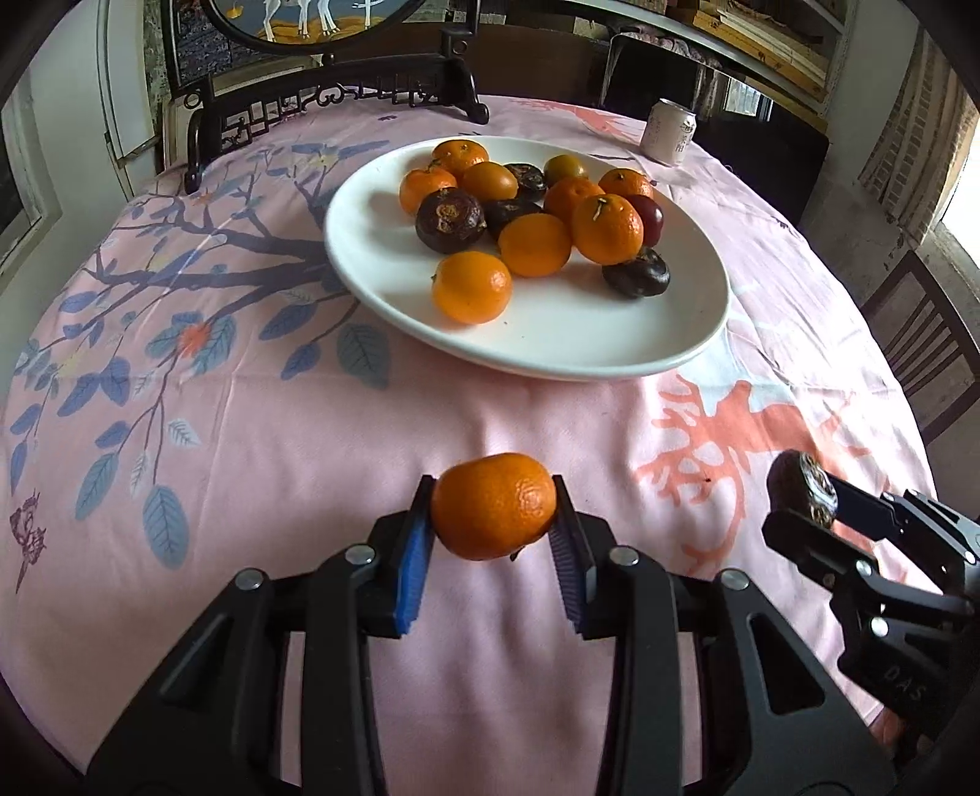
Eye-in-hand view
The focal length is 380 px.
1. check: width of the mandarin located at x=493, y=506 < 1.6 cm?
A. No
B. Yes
A
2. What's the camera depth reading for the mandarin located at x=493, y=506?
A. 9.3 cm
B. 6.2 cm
A
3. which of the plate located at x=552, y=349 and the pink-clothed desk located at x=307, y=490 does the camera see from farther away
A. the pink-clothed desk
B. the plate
B
